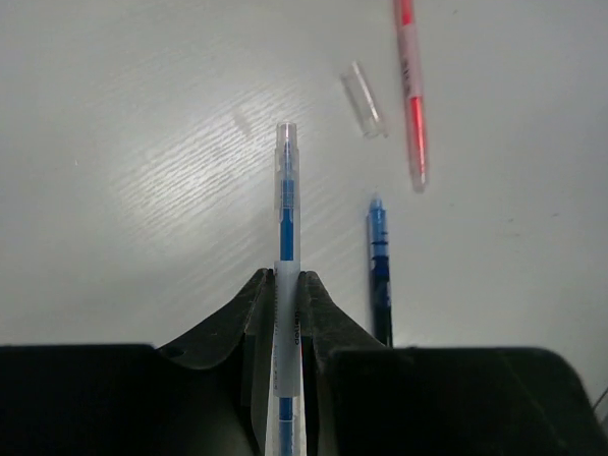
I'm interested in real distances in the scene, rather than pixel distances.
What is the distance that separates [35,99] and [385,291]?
0.19 m

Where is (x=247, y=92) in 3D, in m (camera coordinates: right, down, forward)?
(-0.030, -0.073, 0.215)

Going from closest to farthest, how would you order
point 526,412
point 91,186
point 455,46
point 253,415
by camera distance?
1. point 526,412
2. point 253,415
3. point 91,186
4. point 455,46

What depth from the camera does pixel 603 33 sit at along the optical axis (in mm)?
298

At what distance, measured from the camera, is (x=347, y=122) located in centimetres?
22.7

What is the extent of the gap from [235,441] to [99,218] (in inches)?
5.72

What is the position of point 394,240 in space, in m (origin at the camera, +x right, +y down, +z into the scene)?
(0.049, 0.007, 0.218)

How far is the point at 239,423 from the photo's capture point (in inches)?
2.91

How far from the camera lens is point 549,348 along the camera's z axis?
0.23m

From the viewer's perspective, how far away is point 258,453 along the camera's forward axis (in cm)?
9.9

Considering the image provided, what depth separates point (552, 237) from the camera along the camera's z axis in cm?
24.6

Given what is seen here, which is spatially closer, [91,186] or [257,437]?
[257,437]

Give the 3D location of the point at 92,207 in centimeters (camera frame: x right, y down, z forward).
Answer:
(-9.8, -1.0, 18.3)

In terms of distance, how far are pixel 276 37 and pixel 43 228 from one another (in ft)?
0.51

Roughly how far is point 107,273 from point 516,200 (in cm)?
23.3

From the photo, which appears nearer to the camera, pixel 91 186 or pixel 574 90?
pixel 91 186

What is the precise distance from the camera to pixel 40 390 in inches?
1.26

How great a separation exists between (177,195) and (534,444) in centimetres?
18.5

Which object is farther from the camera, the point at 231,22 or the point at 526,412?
the point at 231,22

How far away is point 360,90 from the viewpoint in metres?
0.23

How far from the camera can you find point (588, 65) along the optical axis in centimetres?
28.7

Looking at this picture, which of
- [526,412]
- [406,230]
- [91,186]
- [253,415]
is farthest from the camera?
[406,230]

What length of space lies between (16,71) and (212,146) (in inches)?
3.78
